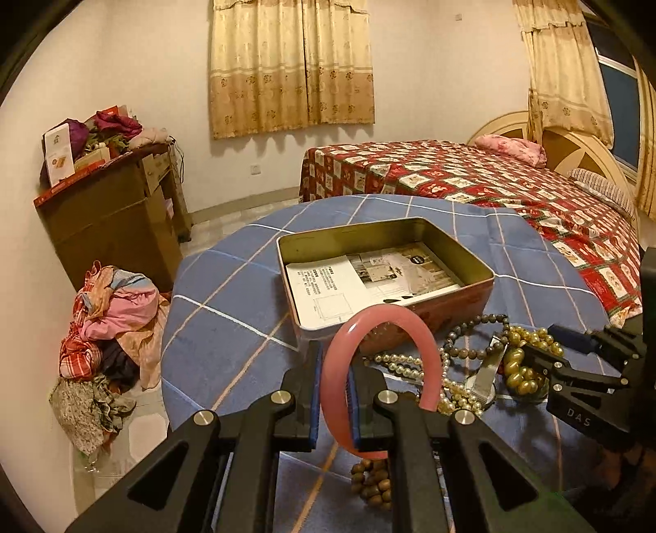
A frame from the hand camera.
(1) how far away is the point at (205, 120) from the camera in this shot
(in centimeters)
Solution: about 155.2 centimeters
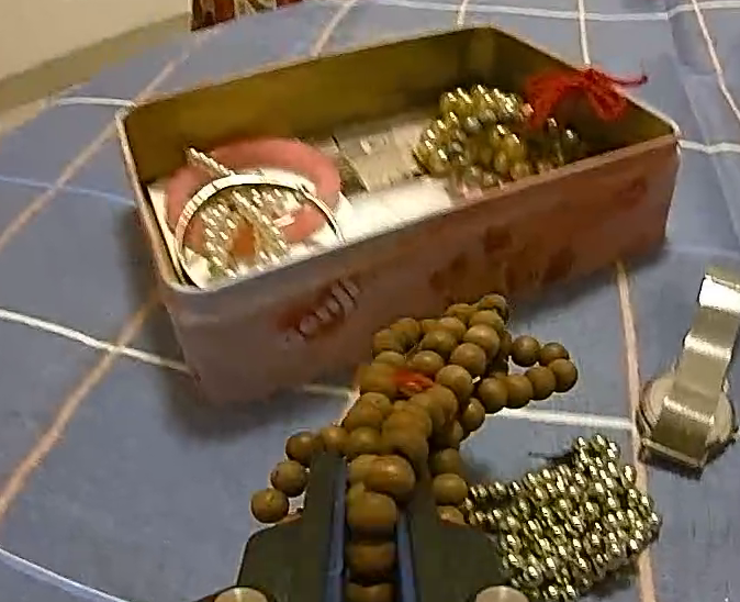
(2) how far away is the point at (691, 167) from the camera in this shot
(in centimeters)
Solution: about 30.3 centimeters
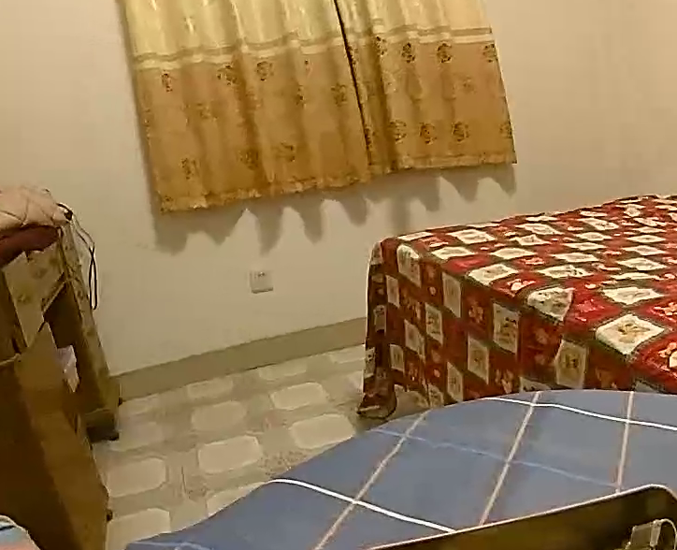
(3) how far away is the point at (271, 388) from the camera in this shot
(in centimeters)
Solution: about 212.0 centimeters
